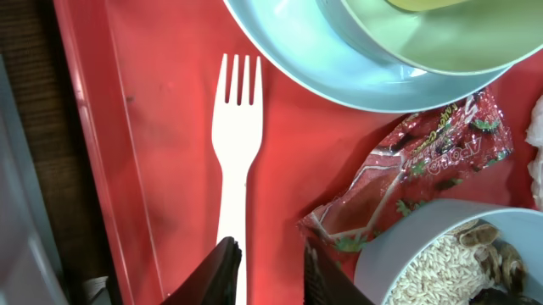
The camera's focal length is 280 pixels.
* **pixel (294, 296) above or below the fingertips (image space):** below
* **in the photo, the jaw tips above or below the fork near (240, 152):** below
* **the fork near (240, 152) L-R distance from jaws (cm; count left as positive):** 1.6
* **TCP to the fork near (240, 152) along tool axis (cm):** 6.1
